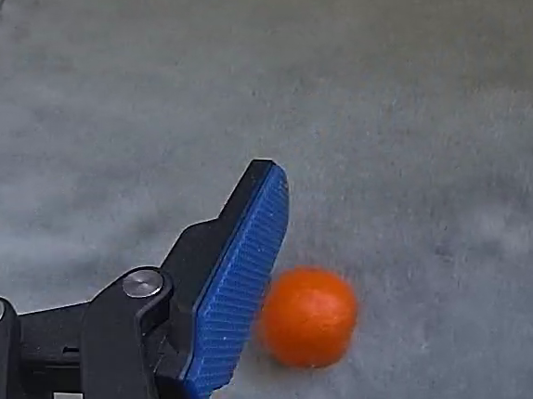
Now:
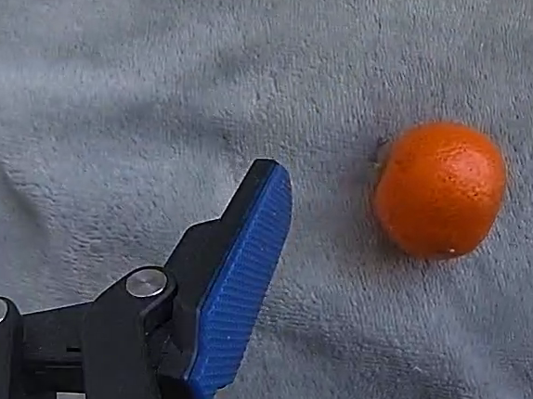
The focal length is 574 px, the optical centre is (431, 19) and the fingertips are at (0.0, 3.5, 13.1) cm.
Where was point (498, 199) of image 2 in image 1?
[350, 325]
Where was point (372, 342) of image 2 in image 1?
out of view
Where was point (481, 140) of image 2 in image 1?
[336, 280]
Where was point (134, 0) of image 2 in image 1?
[73, 179]
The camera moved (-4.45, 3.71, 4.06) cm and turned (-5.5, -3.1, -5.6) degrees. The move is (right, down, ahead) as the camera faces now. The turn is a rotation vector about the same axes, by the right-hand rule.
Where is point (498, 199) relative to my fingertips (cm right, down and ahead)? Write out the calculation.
Same point in image 1: (350, 325)
Lens distortion: too large to triangulate
Estimated depth ~ 14.1 cm
Right of the camera ~ 1.7 cm
Down from the camera ~ 4.6 cm
From the fingertips = (right, down, depth) - fingertips = (1.7, 4.6, 14.1) - (0.0, 3.5, 13.1) = (1.7, 1.1, 1.0) cm
Between the fingers? maybe
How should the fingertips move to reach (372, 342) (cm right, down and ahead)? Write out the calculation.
Same point in image 1: out of view, so can't triangulate
Estimated depth ~ 13.6 cm
Right of the camera ~ -1.6 cm
Down from the camera ~ 8.7 cm
From the fingertips = (right, down, depth) - fingertips = (-1.6, 8.7, 13.6) - (0.0, 3.5, 13.1) = (-1.6, 5.2, 0.5) cm
Between the fingers? no
